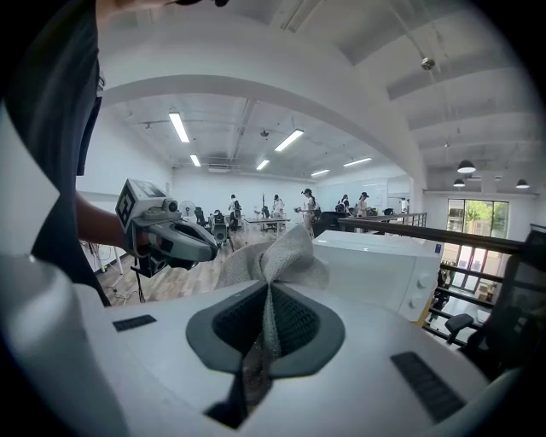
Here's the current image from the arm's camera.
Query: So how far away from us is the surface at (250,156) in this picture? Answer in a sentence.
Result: Measured from the camera, the surface at (250,156) is 553.4 centimeters away.
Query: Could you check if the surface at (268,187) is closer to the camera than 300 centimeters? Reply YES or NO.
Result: NO
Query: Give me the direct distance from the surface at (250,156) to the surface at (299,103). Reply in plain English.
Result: Straight-line distance, the surface at (250,156) to the surface at (299,103): 496.2 centimeters.
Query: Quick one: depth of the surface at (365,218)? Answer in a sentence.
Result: The distance between the lens and the surface at (365,218) is 155.7 centimeters.
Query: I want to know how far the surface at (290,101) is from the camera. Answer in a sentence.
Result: From where the picture was taken, the surface at (290,101) is about 101.0 centimeters away.
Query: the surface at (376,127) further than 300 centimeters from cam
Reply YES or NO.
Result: NO
